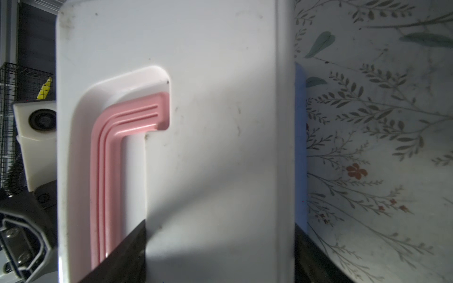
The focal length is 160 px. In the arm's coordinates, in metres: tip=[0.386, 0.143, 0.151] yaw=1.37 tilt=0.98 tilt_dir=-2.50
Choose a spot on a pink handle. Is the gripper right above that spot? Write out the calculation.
Pink handle: pixel (140, 115)
Going straight down, the gripper lands at: (216, 228)
Error right in the image ≈ -0.012 m
Error up in the image ≈ 0.060 m
Image right, in the arm's axes = (cos(yaw), sin(yaw)) = (cos(1.37), sin(1.37)) = (0.199, 0.980)
Image up, in the arm's axes = (-sin(yaw), cos(yaw)) = (-0.980, 0.199)
Move = error right * image right + error up * image up = -0.012 * (0.199, 0.980) + 0.060 * (-0.980, 0.199) = (-0.061, 0.000) m
New position = tip + move = (0.386, 0.143) + (-0.061, 0.000) = (0.325, 0.143) m
Length of the move = sqrt((-0.061)^2 + 0.000^2) = 0.061 m
Lined up (within 0.02 m)? 0.061 >= 0.02, so no
